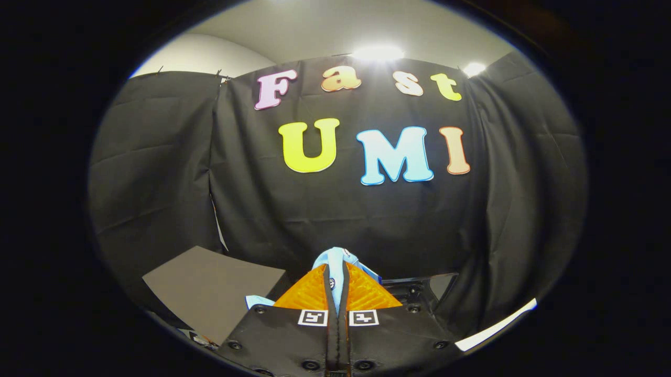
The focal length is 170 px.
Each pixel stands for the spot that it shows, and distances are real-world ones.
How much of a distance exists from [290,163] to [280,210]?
28.9cm

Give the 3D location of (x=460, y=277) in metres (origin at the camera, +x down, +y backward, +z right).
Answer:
(0.626, -0.810, 0.808)

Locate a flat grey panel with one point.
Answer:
(209, 290)

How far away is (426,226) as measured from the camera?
798 millimetres

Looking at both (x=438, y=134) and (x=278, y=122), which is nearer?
(x=438, y=134)

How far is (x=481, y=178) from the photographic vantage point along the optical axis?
70.2cm

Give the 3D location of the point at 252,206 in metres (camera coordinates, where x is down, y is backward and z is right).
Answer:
(0.064, -0.861, -0.476)

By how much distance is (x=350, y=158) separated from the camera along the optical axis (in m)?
0.815

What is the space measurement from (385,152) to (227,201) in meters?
0.896

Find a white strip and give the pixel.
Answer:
(494, 329)

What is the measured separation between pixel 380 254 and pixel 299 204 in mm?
520

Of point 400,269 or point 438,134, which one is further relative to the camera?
point 400,269

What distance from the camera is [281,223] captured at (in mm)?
886

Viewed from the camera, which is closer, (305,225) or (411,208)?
(411,208)

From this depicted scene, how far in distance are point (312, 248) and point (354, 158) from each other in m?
0.589

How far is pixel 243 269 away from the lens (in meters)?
0.350

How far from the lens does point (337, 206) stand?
845mm

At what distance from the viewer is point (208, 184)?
768 mm

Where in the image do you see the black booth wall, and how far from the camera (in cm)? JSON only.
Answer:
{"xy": [341, 209], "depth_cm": 84.3}

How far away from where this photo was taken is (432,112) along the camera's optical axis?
726 mm
